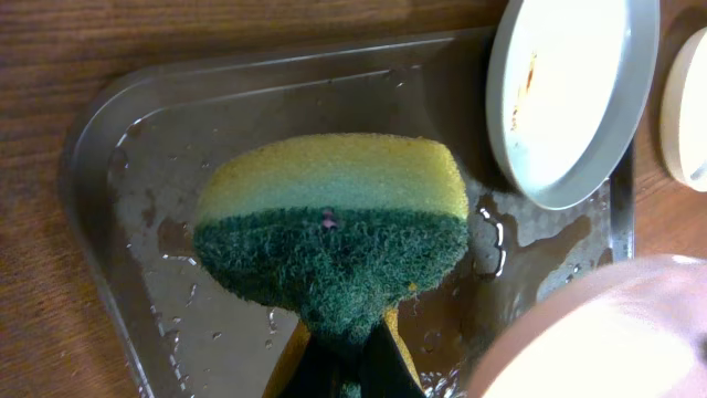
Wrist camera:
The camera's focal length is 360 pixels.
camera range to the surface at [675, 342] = 23.0 cm
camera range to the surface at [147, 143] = 15.4 cm
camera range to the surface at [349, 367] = 7.4 cm
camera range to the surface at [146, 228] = 15.8 cm
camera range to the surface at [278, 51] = 17.4 cm
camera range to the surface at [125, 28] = 14.6 cm
